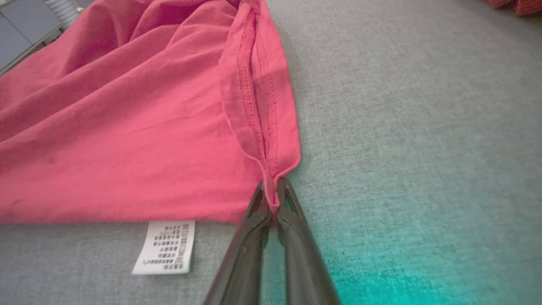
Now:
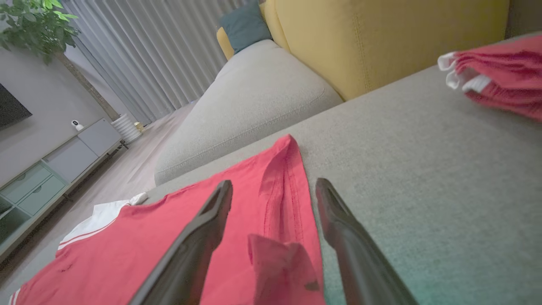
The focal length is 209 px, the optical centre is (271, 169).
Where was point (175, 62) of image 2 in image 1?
out of view
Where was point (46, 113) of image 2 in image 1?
out of view
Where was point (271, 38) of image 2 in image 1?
out of view
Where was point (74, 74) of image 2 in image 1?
out of view
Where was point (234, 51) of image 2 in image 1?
out of view
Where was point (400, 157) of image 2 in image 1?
[355, 10]
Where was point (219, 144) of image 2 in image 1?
hidden
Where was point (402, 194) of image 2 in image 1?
[346, 32]
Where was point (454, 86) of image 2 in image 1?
out of view
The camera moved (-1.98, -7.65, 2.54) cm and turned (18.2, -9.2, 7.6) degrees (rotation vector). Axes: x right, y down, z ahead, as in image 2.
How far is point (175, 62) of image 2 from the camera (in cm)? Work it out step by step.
Same point in image 1: out of view, so can't triangulate
Depth ≈ 322.0 cm
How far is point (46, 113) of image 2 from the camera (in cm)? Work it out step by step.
Same point in image 1: out of view, so can't triangulate
Depth ≈ 223.5 cm
